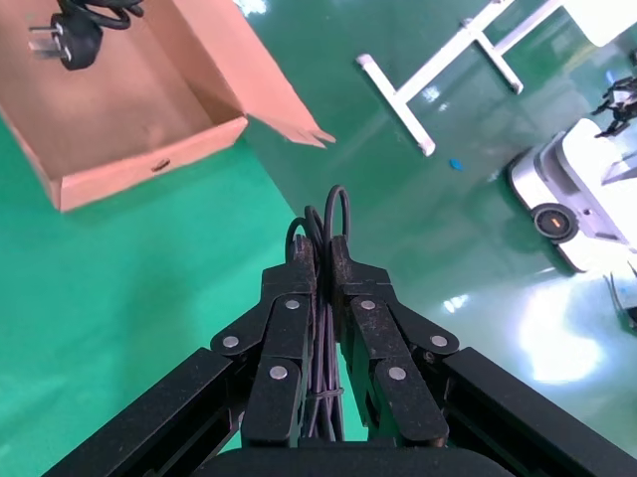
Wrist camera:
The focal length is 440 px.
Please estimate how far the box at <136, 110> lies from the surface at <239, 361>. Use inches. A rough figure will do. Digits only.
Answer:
14
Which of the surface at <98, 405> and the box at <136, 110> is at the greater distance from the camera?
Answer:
box at <136, 110>
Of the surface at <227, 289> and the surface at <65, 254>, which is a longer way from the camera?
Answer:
surface at <227, 289>
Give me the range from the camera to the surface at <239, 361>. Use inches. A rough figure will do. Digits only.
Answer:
4
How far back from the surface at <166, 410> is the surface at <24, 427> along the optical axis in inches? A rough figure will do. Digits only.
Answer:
7
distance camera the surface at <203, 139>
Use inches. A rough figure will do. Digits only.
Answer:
15
